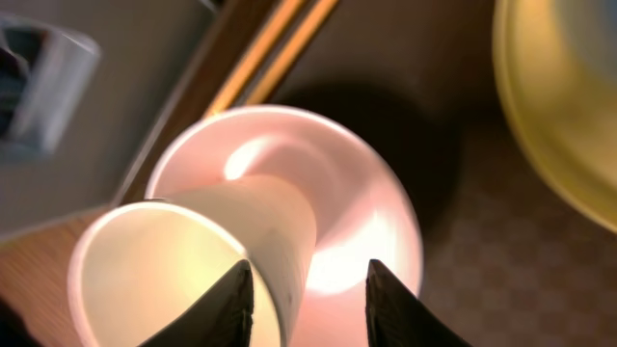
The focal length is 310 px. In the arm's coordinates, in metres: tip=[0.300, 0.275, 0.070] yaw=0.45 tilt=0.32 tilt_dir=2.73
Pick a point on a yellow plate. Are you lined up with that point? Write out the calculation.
Yellow plate: at (557, 93)
Spot straight below the gripper: (333, 218)
Gap right in the image ≈ 0.094 m
Gap up in the image ≈ 0.061 m
Image right, in the arm's axes = (cos(yaw), sin(yaw)) = (cos(0.45), sin(0.45)) = (0.900, 0.435)
Image up, in the arm's axes = (-sin(yaw), cos(yaw)) = (-0.435, 0.900)
Move = gap right × image right + gap up × image up = 0.094 × (0.900, 0.435) + 0.061 × (-0.435, 0.900) = (0.058, 0.096) m
Target = tip + move = (0.300, 0.275) + (0.058, 0.096) = (0.358, 0.371) m
Length of the move = √(0.058² + 0.096²) = 0.112 m
Lined up (within 0.02 m)? 0.112 ≥ 0.02, so no
